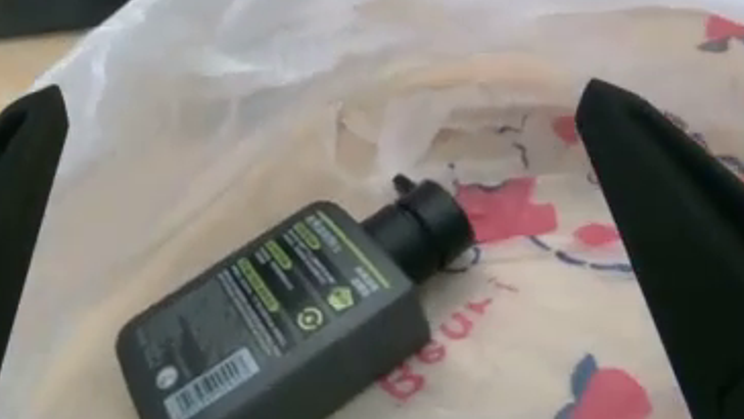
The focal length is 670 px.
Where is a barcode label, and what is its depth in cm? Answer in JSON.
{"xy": [236, 368], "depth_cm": 21.5}
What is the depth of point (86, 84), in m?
0.206
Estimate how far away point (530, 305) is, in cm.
23.5
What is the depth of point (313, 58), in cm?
27.3
